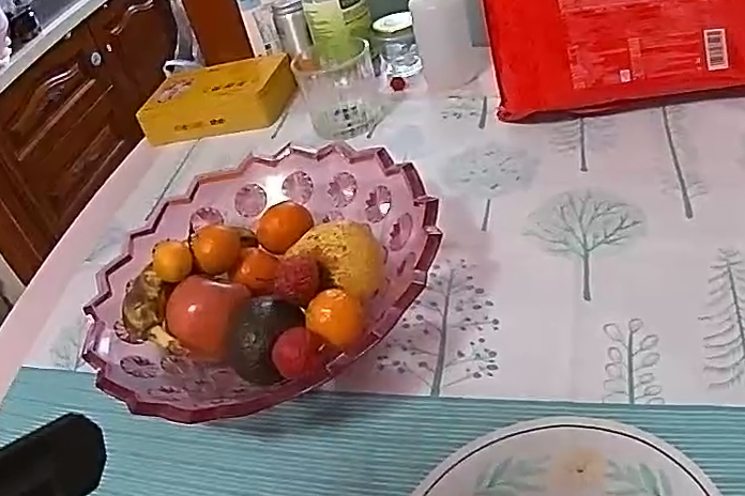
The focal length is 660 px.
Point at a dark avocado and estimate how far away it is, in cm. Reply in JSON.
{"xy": [264, 319], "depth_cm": 41.4}
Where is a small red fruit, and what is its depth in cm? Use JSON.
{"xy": [300, 357], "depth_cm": 38.9}
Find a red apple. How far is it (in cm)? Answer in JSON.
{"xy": [204, 305], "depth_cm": 43.6}
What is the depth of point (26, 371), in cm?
51.6
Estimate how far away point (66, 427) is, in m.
0.13
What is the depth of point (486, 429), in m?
0.41
